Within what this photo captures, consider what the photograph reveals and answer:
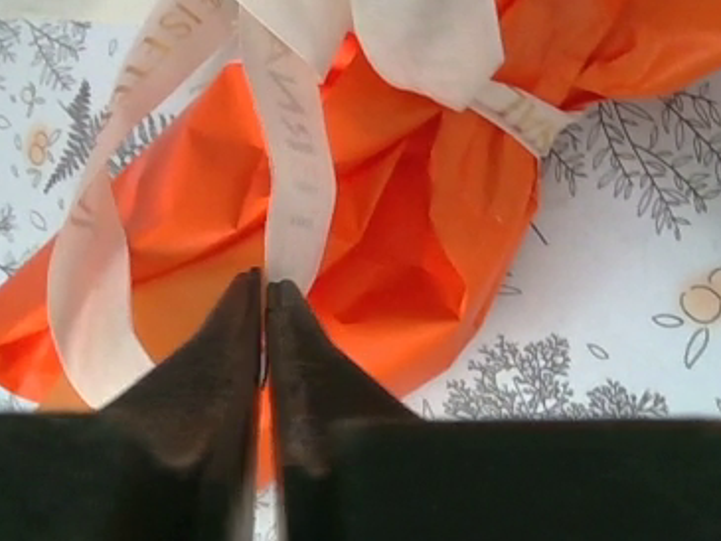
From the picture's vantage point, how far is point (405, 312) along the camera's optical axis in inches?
7.24

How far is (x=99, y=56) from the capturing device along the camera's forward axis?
27.8cm

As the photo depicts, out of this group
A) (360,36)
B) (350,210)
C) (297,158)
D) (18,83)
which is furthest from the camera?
(18,83)

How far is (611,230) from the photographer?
214 mm

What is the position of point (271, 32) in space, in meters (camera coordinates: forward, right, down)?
(0.144, -0.017, -0.045)

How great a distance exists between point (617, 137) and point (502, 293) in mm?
53

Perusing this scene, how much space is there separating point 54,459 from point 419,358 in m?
0.16

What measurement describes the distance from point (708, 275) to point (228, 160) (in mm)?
124

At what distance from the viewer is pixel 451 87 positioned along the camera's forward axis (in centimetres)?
14.4

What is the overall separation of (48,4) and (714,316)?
0.830 ft

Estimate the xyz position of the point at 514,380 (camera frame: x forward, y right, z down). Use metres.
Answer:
(0.231, 0.043, 0.031)

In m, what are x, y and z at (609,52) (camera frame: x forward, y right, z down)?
(0.166, 0.052, -0.046)

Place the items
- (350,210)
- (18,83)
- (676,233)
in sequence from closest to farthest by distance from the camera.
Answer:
(350,210), (676,233), (18,83)

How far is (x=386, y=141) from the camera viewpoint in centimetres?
17.2

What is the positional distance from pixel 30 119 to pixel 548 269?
8.19 inches

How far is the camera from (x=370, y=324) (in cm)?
18.5

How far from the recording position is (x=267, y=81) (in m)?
0.15

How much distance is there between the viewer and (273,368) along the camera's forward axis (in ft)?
0.33

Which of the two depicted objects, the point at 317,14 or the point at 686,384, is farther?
the point at 686,384

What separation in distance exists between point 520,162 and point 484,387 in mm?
80

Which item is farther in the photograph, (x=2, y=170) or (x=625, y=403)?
(x=2, y=170)

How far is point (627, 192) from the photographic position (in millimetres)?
211

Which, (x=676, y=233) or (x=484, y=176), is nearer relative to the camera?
(x=484, y=176)
